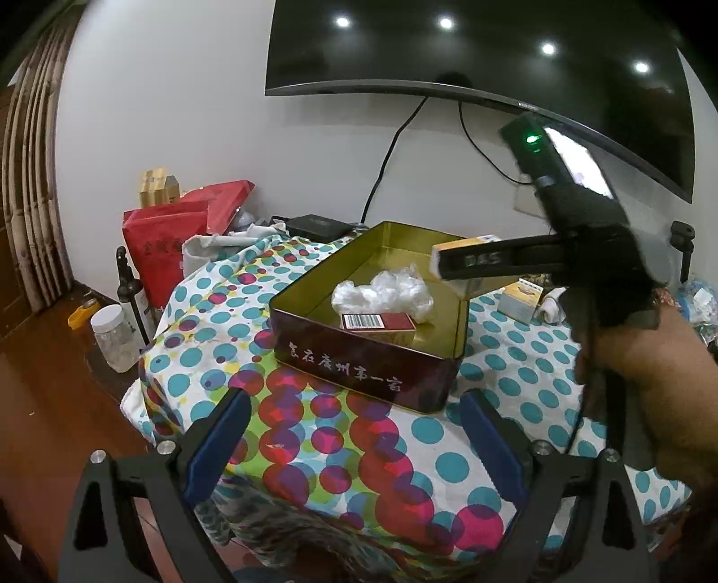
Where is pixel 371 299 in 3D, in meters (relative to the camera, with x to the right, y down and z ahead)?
(0.017, -0.009, 0.262)

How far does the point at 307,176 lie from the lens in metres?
0.57

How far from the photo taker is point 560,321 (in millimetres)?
316

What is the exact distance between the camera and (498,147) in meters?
0.41

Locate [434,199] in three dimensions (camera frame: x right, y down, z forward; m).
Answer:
(0.164, -0.224, 0.513)

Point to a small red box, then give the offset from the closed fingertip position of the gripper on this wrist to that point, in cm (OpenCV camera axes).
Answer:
(377, 322), offset (2.0, -2.4, 10.4)

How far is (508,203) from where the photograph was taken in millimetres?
463

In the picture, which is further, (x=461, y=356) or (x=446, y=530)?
(x=461, y=356)

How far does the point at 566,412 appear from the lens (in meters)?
0.19

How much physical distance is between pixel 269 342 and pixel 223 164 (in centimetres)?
60.1

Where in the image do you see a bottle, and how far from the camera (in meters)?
(130, 292), 0.364 meters

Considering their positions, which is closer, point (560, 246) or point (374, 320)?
point (560, 246)

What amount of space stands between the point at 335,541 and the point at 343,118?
0.73 meters

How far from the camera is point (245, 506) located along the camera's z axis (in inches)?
7.72

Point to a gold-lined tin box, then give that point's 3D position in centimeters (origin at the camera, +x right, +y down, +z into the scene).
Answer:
[368,363], at (1.0, 3.9, 19.3)

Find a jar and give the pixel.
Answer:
[114,338]

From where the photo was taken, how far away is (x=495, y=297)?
377mm

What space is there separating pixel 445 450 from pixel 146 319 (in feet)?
1.68

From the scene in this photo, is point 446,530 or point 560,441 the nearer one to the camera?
point 446,530

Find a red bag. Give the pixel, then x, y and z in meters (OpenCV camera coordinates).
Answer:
(165, 250), at (-0.324, -0.101, 0.387)

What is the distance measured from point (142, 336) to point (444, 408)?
50.8 cm

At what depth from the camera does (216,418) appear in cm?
8.1
